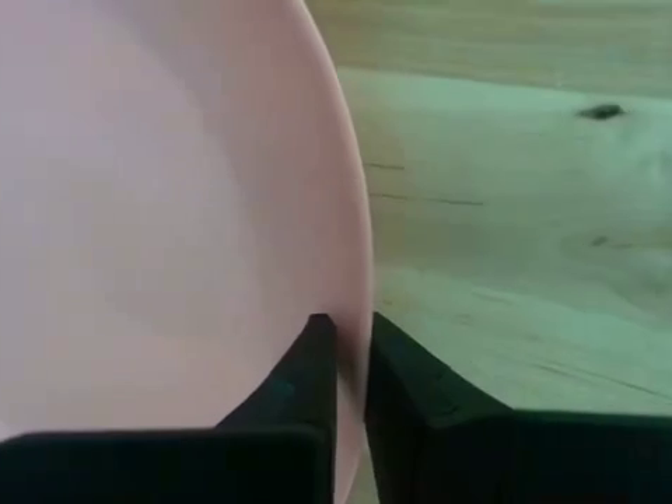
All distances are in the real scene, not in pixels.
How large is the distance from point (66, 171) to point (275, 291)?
0.075 m

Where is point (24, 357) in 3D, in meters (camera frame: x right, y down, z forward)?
(-0.111, 0.038, 0.152)

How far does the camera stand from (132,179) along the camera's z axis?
0.413ft

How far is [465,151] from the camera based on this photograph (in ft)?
0.324

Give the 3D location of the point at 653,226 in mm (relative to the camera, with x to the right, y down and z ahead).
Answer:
(62, -5, 93)

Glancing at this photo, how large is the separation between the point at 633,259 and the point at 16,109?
0.551 feet

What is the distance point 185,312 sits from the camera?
131 millimetres

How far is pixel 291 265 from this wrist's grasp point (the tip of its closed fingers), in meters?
0.022

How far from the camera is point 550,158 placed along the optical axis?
9.5 cm

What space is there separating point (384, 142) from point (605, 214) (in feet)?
0.155

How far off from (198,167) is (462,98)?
0.225 feet

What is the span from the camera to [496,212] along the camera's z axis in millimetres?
101

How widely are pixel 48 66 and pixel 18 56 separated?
0.011 m

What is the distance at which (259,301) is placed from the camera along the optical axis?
12.3 centimetres

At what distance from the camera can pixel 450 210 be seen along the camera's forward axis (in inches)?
4.07

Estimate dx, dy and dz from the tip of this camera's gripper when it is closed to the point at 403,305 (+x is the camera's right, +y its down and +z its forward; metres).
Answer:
(0.015, -0.006, 0.003)

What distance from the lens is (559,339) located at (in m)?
0.104

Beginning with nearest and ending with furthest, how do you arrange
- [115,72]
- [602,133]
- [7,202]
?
1. [602,133]
2. [115,72]
3. [7,202]

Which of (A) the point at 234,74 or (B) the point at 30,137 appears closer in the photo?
(A) the point at 234,74

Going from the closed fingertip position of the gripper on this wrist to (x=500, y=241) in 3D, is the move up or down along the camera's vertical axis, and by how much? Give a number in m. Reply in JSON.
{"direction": "up", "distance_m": 0.021}

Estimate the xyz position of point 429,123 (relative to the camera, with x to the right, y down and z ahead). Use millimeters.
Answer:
(20, -28, 99)

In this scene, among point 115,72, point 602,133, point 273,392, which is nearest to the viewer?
point 273,392

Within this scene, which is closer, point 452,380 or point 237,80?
point 452,380

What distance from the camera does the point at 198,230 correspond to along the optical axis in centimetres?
12.5

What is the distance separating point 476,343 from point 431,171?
0.138 feet

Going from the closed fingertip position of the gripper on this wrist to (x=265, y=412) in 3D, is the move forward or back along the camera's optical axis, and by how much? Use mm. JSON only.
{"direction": "back", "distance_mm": 49}

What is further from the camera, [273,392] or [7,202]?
[7,202]
